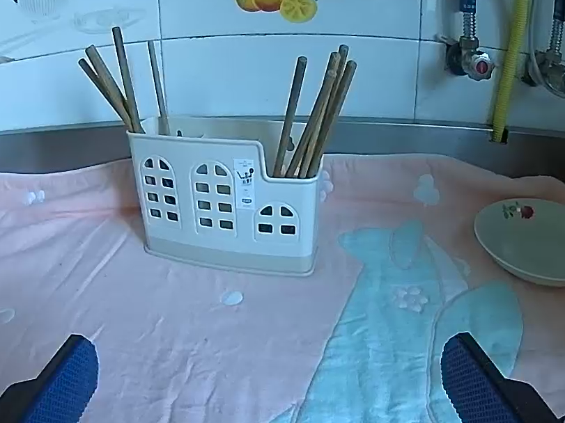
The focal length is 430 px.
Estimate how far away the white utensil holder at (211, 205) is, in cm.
45.3
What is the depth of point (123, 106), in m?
0.40
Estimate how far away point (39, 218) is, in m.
0.54
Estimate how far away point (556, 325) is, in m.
0.34
